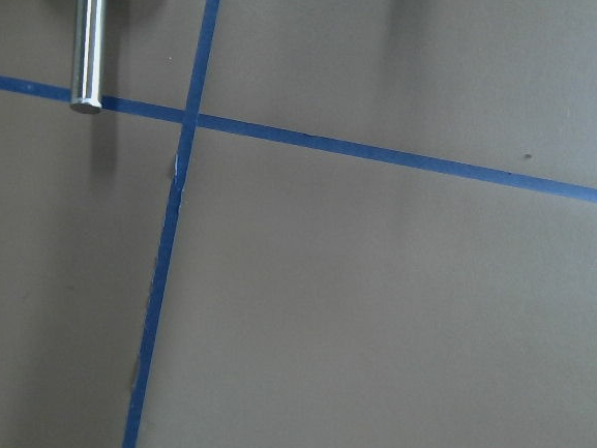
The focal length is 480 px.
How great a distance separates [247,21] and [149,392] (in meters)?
0.28

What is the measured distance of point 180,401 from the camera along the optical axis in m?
0.35

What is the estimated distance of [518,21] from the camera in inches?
14.88

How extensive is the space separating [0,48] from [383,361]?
1.196 ft

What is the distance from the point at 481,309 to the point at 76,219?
31.1cm

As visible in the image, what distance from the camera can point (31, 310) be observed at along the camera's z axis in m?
0.34

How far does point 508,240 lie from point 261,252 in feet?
0.62

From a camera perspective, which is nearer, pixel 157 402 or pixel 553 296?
pixel 157 402

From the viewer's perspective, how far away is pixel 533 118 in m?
0.38

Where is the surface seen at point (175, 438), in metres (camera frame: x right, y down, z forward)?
(-0.090, 0.157, 0.346)

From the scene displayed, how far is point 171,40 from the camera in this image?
355mm

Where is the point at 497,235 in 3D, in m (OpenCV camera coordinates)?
(0.153, 0.009, 0.371)

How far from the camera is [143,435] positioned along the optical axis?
345mm

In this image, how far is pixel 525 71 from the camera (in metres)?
0.38

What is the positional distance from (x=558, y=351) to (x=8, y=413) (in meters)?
0.41

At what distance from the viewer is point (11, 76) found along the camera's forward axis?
13.58 inches

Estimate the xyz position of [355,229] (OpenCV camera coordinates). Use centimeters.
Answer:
(4.3, 0.4, 36.2)

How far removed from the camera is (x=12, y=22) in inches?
13.62

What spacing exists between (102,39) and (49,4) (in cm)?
8.7
